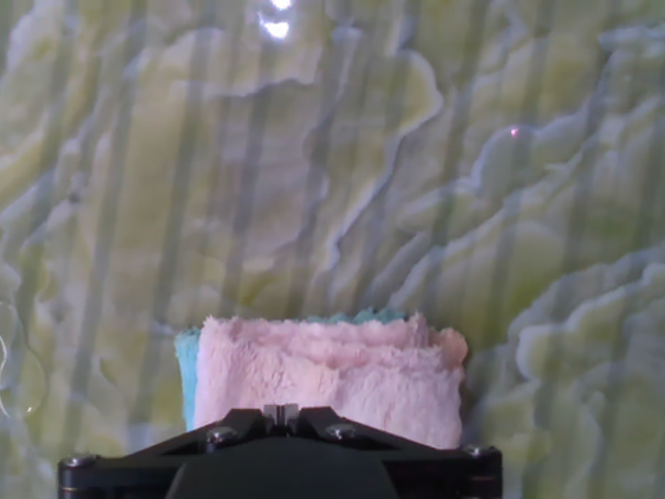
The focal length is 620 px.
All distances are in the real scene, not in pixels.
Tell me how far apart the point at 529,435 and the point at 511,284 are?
9.2 centimetres

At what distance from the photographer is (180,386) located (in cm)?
37.3

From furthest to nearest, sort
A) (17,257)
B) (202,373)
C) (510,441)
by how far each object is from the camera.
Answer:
(510,441)
(17,257)
(202,373)

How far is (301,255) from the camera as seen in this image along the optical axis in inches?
14.77

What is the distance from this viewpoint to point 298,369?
336mm

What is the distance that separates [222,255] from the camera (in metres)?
0.372

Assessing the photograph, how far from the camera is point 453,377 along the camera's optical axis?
36.0 centimetres

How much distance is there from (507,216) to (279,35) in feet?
0.570

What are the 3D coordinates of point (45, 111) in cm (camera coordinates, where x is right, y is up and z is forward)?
(-17.0, 8.1, 36.1)

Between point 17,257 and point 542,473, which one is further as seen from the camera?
point 542,473

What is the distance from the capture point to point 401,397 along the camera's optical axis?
0.337m

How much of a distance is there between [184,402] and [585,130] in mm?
284

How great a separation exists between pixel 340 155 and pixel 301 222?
0.046 m

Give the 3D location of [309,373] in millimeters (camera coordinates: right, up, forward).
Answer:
(-12, -66, 334)

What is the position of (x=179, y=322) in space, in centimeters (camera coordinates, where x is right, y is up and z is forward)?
(-9.2, -4.4, 37.2)

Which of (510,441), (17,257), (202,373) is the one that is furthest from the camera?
(510,441)

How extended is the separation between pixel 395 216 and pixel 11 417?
260mm

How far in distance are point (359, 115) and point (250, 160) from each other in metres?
0.070

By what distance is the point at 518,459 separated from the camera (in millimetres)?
388

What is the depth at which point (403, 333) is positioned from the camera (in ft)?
1.142

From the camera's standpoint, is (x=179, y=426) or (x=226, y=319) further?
(x=179, y=426)

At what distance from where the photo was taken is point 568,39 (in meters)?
0.380
